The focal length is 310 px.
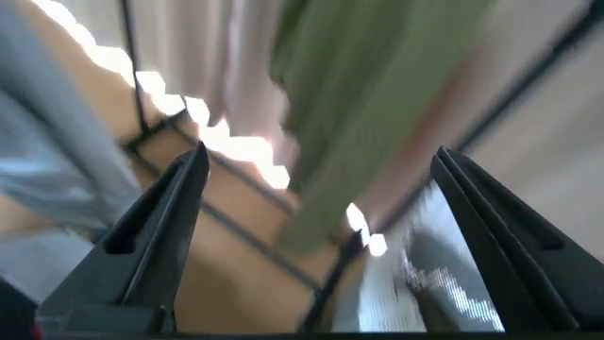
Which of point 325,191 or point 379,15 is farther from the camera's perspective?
point 325,191

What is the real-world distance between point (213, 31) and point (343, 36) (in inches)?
20.89

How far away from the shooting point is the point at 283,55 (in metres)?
0.75

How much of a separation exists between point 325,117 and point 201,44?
0.70m

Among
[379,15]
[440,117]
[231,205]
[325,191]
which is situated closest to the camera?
[379,15]

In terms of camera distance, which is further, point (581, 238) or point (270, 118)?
point (270, 118)

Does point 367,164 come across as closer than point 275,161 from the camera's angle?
Yes

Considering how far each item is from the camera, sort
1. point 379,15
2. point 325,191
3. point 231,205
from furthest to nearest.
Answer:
point 231,205 → point 325,191 → point 379,15

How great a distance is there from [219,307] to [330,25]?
0.70 metres

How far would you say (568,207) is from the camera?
657 mm

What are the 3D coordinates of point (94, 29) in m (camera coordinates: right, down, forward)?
(-0.781, -0.540, 1.152)

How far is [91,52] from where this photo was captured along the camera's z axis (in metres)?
1.22

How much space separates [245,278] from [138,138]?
57.7cm

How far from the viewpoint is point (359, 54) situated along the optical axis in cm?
36.6

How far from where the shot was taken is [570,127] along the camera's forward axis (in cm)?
56.0

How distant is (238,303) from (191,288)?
0.421 feet

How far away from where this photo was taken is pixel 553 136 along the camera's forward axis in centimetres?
58.3

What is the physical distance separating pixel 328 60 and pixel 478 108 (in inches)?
13.71

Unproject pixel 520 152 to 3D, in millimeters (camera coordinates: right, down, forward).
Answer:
(458, -40, 634)

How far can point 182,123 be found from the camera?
1.11 metres

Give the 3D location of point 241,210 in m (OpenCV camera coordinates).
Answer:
(-0.185, 0.120, 0.963)

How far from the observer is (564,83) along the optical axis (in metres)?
0.52

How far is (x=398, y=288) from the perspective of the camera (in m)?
0.46
